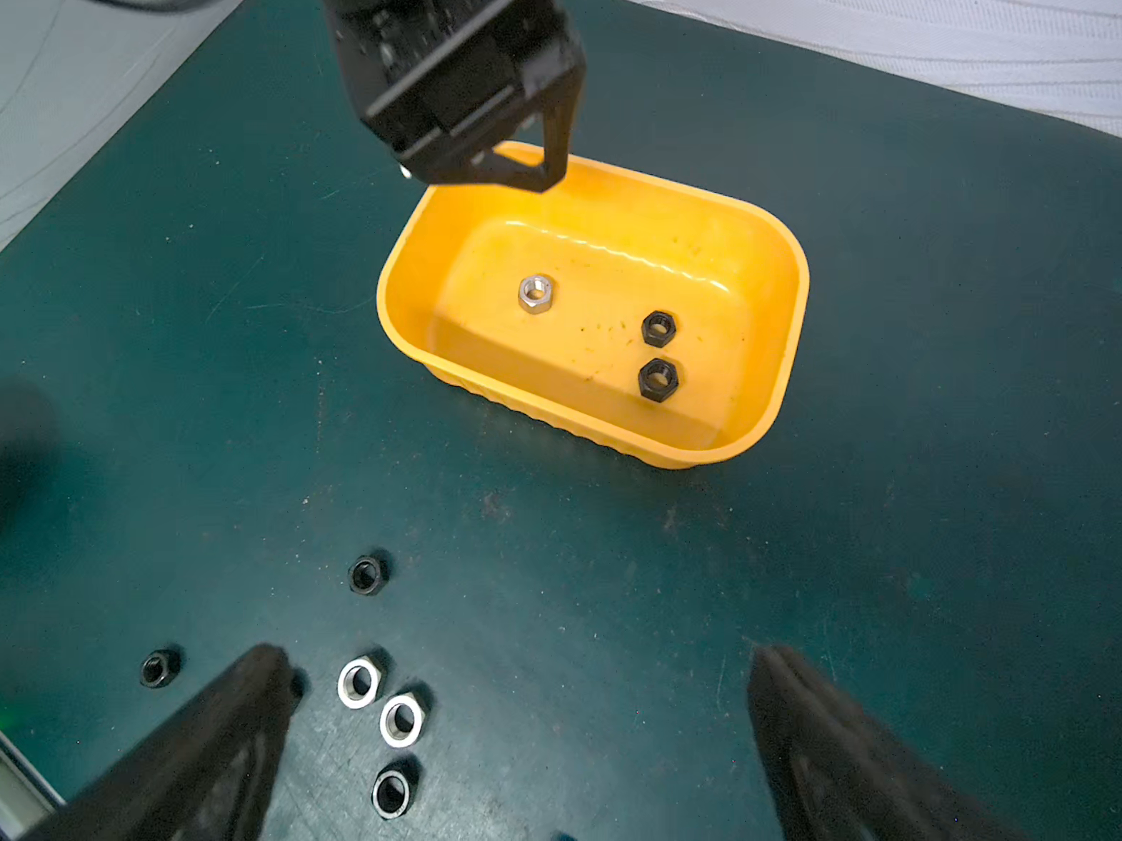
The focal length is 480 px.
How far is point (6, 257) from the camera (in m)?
0.433
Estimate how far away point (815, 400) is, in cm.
32.5
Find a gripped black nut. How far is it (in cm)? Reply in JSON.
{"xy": [369, 568], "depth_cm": 30.6}
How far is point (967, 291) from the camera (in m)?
0.344
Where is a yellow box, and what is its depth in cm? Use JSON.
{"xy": [640, 244], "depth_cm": 36.3}
